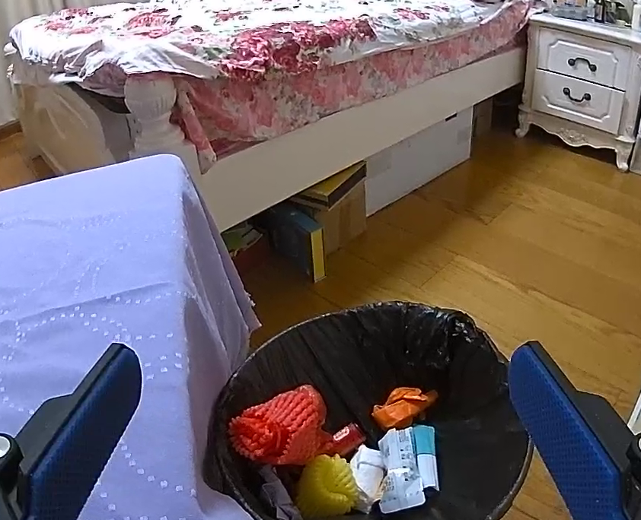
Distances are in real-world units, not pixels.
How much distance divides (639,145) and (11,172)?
2.948 metres

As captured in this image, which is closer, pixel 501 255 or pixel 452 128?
pixel 501 255

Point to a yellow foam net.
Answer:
(326,483)

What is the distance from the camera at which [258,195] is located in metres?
1.044

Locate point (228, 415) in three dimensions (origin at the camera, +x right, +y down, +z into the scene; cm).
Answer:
(-8.1, 13.7, 39.1)

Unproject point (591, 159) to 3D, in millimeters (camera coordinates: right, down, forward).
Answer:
(1136, -403, 1704)

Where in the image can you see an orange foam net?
(279, 419)

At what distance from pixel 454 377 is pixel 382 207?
1.077m

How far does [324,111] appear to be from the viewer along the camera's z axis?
1069 mm

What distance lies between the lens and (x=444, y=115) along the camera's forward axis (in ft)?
4.864

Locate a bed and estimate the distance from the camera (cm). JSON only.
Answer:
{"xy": [287, 49], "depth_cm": 89.6}

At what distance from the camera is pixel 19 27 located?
5.096 feet

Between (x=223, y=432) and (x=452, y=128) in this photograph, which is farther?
(x=452, y=128)

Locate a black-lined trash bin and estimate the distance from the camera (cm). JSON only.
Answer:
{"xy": [471, 339], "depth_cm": 43.0}

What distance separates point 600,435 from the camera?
0.240 ft

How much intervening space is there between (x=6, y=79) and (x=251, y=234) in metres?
2.303

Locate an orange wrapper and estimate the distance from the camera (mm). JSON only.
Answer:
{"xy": [403, 404], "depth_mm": 458}

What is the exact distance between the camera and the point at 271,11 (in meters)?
1.083

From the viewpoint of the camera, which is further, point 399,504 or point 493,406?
point 493,406

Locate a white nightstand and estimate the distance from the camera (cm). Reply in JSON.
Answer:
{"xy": [584, 82], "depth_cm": 155.9}

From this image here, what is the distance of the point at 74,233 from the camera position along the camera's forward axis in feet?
1.288

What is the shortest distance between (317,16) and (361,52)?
15.3cm

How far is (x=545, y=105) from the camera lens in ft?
5.687
